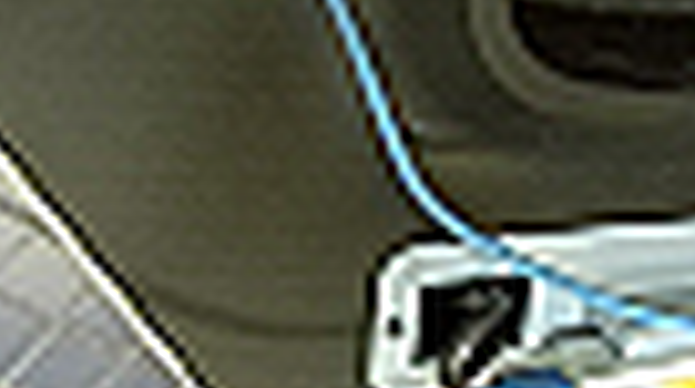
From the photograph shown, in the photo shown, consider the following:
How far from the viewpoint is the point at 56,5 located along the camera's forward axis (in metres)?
0.213

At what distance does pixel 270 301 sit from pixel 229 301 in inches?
0.44

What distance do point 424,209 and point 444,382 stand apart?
0.162 ft

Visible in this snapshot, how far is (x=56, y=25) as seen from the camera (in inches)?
8.42

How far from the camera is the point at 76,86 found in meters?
0.219

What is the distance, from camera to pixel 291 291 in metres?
0.257

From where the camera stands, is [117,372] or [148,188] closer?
[148,188]

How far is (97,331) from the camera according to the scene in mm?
622

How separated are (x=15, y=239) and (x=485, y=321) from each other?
389 mm

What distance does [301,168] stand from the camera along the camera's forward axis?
0.245m

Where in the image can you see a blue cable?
(332, 25)

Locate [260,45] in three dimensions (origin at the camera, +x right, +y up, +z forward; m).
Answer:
(-0.020, 0.035, 0.231)

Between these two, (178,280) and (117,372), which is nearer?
(178,280)

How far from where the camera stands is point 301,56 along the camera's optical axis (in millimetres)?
235

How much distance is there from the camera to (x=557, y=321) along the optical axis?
0.291 m

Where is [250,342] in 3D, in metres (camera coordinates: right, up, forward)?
(-0.025, -0.040, 0.257)

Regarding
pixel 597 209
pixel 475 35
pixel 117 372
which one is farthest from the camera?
pixel 117 372

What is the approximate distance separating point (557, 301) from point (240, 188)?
0.363 ft
